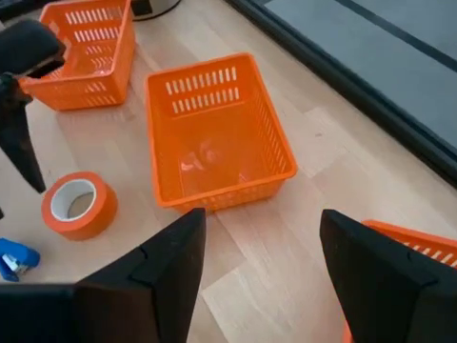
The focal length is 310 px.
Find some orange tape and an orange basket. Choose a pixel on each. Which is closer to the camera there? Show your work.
Orange tape: at (79, 228), depth ≈ 26.9 cm
Orange basket: at (221, 152), depth ≈ 32.4 cm
Comparison: 26.9 < 32.4
Closer: orange tape
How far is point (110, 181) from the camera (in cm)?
31.9
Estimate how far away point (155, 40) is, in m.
0.434
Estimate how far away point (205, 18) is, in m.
0.452
